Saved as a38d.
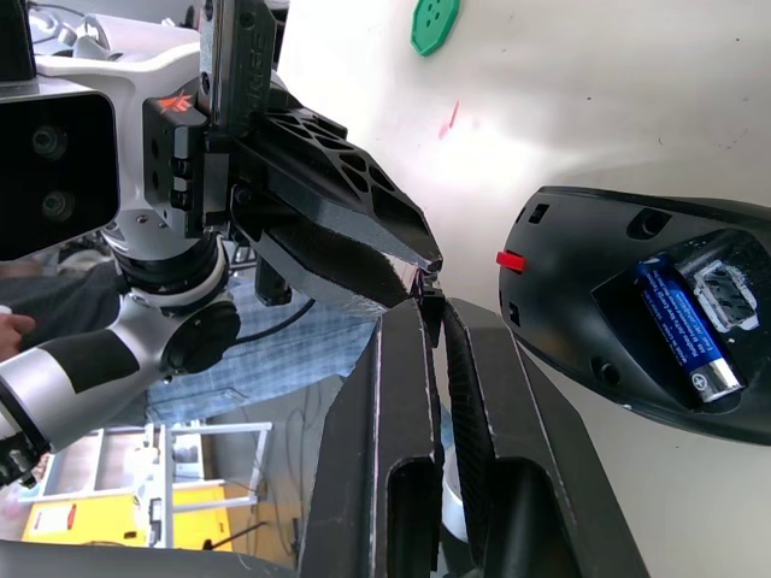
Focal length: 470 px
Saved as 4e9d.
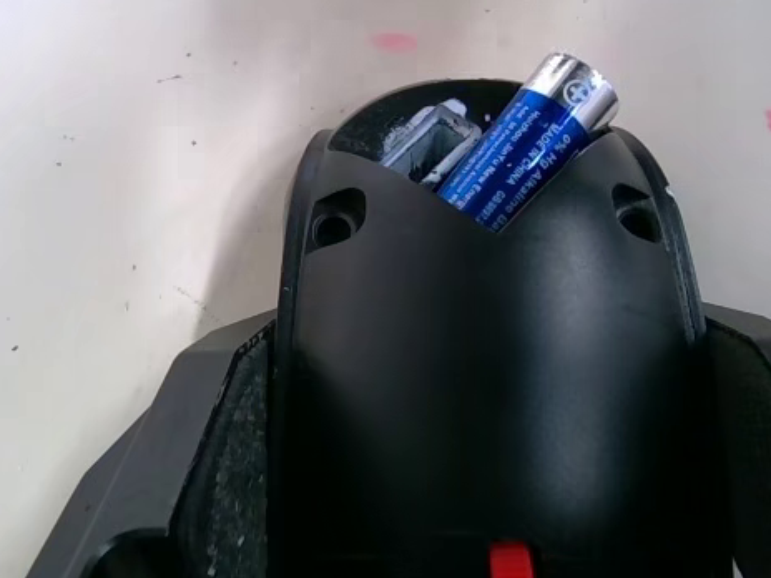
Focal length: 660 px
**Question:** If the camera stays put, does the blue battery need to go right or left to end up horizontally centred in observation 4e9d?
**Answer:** left

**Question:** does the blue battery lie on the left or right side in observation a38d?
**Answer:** right

